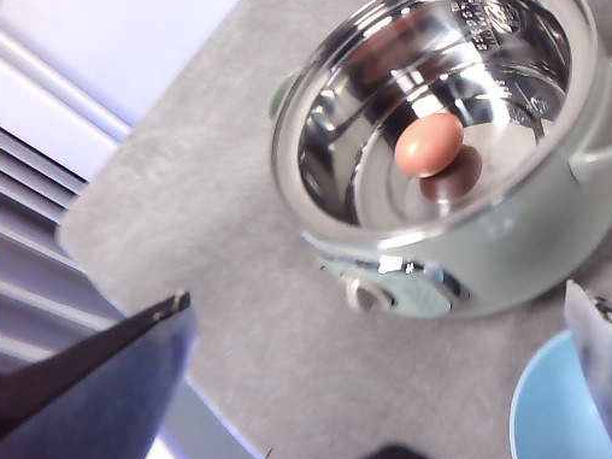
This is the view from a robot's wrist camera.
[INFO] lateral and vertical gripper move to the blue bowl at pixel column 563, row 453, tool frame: right by 0.104 m, down by 0.181 m
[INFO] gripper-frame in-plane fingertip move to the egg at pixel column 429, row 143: right by 0.033 m, down by 0.033 m
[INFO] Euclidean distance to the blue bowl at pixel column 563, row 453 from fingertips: 0.245 m
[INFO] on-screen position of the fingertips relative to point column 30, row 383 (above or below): above
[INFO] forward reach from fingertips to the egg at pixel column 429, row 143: 0.277 m
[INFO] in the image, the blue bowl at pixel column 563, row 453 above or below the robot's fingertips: below
